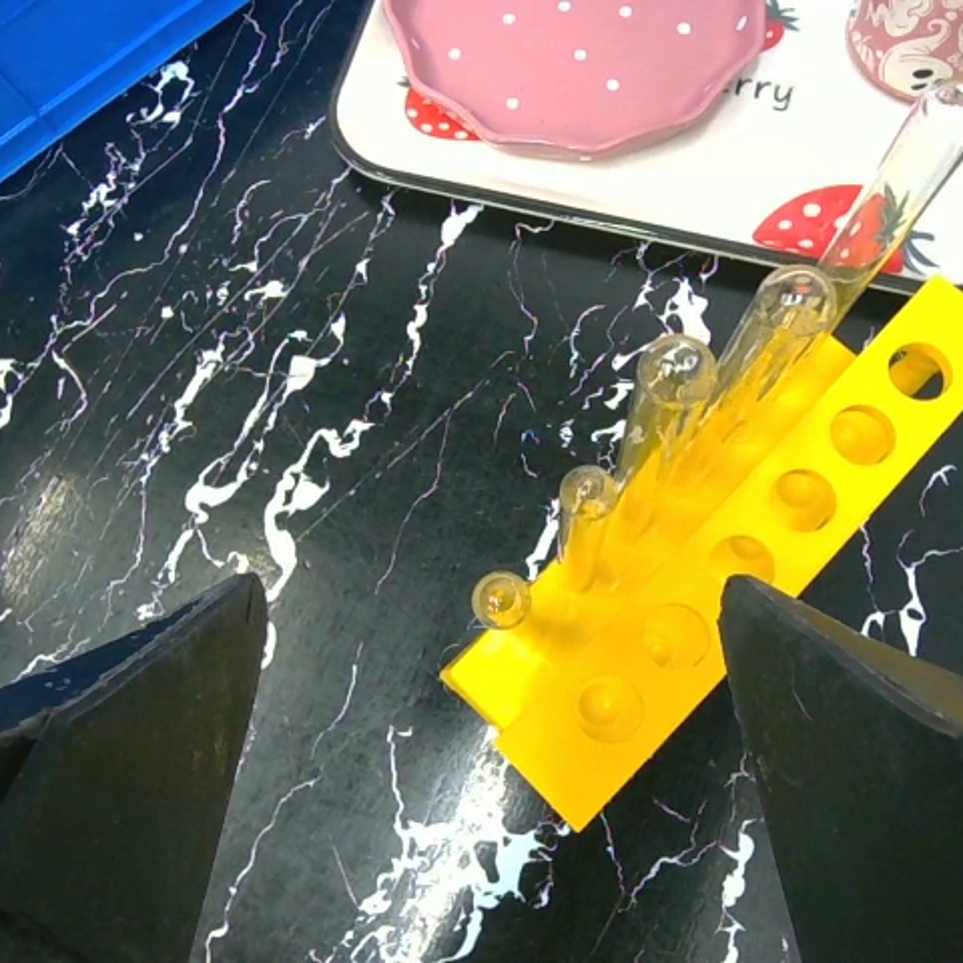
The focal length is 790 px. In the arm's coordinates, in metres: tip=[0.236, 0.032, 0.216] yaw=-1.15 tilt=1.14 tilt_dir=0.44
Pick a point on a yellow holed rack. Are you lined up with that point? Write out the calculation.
Yellow holed rack: pixel (600, 661)
Where the gripper would land if lowered straight down: (520, 656)
Error right in the picture ≈ 0.028 m
Error up in the picture ≈ -0.007 m
Picture right, in the arm's axes = (cos(yaw), sin(yaw)) = (cos(-1.15), sin(-1.15)) = (0.408, -0.913)
Picture up, in the arm's axes = (-sin(yaw), cos(yaw)) = (0.913, 0.408)
Move = error right × picture right + error up × picture up = 0.028 × (0.408, -0.913) + (-0.007) × (0.913, 0.408) = (0.005, -0.028) m
Goal = tip + move = (0.236, 0.032) + (0.005, -0.028) = (0.241, 0.004) m
Length of the move = √(0.005² + (-0.028)²) = 0.028 m
Lined up (within 0.02 m)? 0.028 ≥ 0.02, so no
